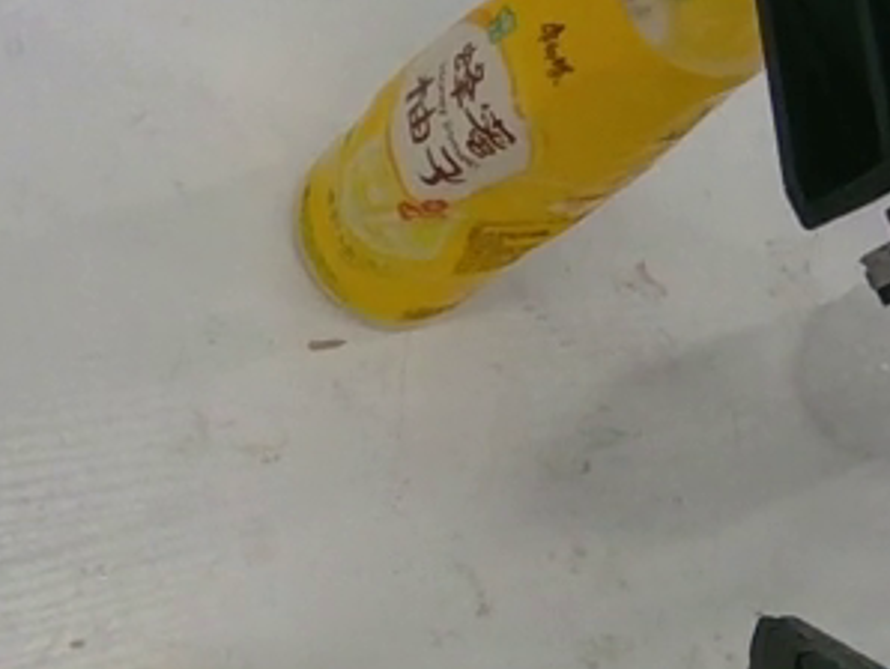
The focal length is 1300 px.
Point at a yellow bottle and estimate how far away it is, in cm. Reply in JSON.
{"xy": [548, 100], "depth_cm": 28.7}
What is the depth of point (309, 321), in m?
0.42
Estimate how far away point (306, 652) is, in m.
0.41
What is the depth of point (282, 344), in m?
0.42
